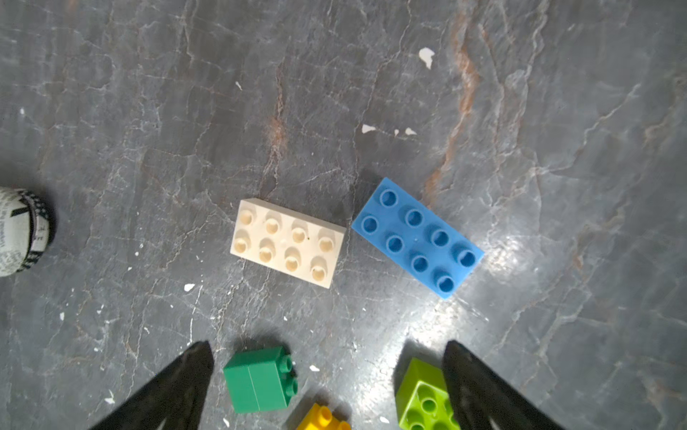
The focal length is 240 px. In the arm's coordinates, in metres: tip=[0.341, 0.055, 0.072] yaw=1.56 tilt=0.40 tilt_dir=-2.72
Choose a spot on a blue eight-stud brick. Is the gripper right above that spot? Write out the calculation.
Blue eight-stud brick: pixel (415, 237)
Where the gripper would land: (348, 288)
Gap right in the picture: about 0.038 m
Gap up in the picture: about 0.036 m
Picture right, in the arm's axes = (cos(yaw), sin(yaw)) = (cos(1.56), sin(1.56)) = (0.011, 1.000)
Picture up, in the arm's axes = (-sin(yaw), cos(yaw)) = (-1.000, 0.011)
Move = gap right * picture right + gap up * picture up = 0.038 * (0.011, 1.000) + 0.036 * (-1.000, 0.011) = (-0.036, 0.038) m
Goal = tip + move = (0.341, 0.055) + (-0.036, 0.038) = (0.305, 0.093) m
Length of the move = sqrt((-0.036)^2 + 0.038^2) = 0.052 m
Lined up (within 0.02 m)? 0.052 >= 0.02, so no
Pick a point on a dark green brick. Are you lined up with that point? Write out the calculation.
Dark green brick: pixel (260, 380)
Where the gripper would land: (348, 288)
Gap right in the picture: about -0.055 m
Gap up in the picture: about -0.057 m
Picture right, in the arm's axes = (cos(yaw), sin(yaw)) = (cos(1.56), sin(1.56)) = (0.011, 1.000)
Picture up, in the arm's axes = (-sin(yaw), cos(yaw)) = (-1.000, 0.011)
Move = gap right * picture right + gap up * picture up = -0.055 * (0.011, 1.000) + (-0.057) * (-1.000, 0.011) = (0.056, -0.056) m
Goal = tip + move = (0.341, 0.055) + (0.056, -0.056) = (0.397, -0.001) m
Length of the move = sqrt(0.056^2 + (-0.056)^2) = 0.079 m
Lined up (within 0.02 m)? 0.079 >= 0.02, so no
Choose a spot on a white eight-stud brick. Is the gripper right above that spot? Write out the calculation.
White eight-stud brick: pixel (288, 242)
Where the gripper would land: (348, 288)
Gap right in the picture: about -0.032 m
Gap up in the picture: about 0.031 m
Picture right, in the arm's axes = (cos(yaw), sin(yaw)) = (cos(1.56), sin(1.56)) = (0.011, 1.000)
Picture up, in the arm's axes = (-sin(yaw), cos(yaw)) = (-1.000, 0.011)
Move = gap right * picture right + gap up * picture up = -0.032 * (0.011, 1.000) + 0.031 * (-1.000, 0.011) = (-0.031, -0.032) m
Goal = tip + move = (0.341, 0.055) + (-0.031, -0.032) = (0.310, 0.023) m
Length of the move = sqrt((-0.031)^2 + (-0.032)^2) = 0.045 m
Lined up (within 0.02 m)? 0.045 >= 0.02, so no
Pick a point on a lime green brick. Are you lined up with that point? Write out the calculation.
Lime green brick: pixel (419, 395)
Where the gripper would land: (348, 288)
Gap right in the picture: about 0.044 m
Gap up in the picture: about -0.049 m
Picture right, in the arm's axes = (cos(yaw), sin(yaw)) = (cos(1.56), sin(1.56)) = (0.011, 1.000)
Picture up, in the arm's axes = (-sin(yaw), cos(yaw)) = (-1.000, 0.011)
Move = gap right * picture right + gap up * picture up = 0.044 * (0.011, 1.000) + (-0.049) * (-1.000, 0.011) = (0.049, 0.043) m
Goal = tip + move = (0.341, 0.055) + (0.049, 0.043) = (0.390, 0.098) m
Length of the move = sqrt(0.049^2 + 0.043^2) = 0.065 m
Lined up (within 0.02 m)? 0.065 >= 0.02, so no
